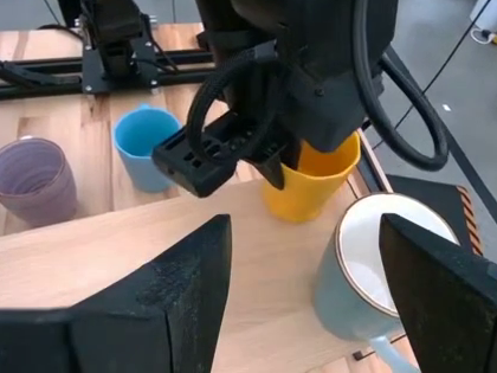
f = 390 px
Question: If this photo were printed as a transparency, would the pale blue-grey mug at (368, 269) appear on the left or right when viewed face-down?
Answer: left

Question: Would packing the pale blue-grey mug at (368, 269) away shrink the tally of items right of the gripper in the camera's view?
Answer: yes

